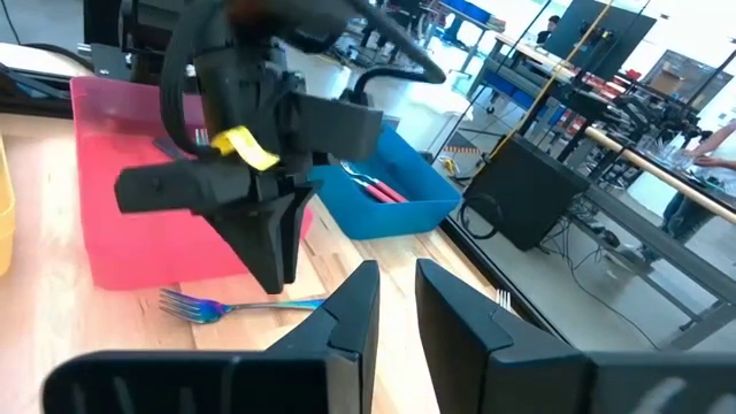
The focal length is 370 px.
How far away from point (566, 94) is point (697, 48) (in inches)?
73.86

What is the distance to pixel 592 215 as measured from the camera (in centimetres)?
265.5

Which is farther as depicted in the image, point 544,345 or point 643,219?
point 643,219

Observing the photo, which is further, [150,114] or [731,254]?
[731,254]

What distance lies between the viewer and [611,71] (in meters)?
2.540

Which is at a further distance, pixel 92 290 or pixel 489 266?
pixel 489 266

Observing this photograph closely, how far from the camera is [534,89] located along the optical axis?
3.604 meters

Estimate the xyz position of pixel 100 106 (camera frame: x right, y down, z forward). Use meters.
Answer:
(-0.302, -0.118, 0.422)

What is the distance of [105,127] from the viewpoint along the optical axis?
43.5cm

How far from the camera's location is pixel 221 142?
203 millimetres

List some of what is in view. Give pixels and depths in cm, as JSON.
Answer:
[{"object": "red tray", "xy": [127, 247], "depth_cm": 27.0}, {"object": "blue-handled fork", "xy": [236, 307], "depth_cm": 32.7}]

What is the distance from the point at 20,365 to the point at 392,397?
26.6cm

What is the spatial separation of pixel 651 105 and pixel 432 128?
1.737m

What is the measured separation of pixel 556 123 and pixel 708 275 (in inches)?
69.72

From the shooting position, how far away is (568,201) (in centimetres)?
225.4

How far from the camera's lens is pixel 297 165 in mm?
249

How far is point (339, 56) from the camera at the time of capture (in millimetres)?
4304

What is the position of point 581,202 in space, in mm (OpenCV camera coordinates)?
(1500, -43, 2570)
